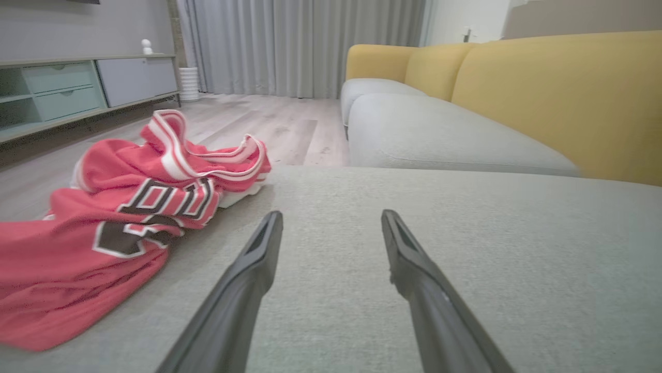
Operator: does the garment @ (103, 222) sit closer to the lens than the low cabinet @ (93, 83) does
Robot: Yes
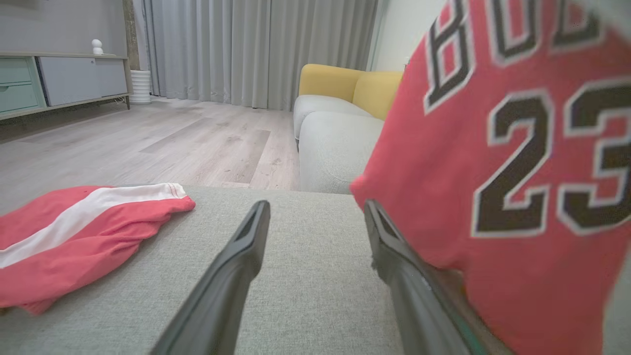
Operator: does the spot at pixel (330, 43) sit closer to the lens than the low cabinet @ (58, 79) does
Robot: No
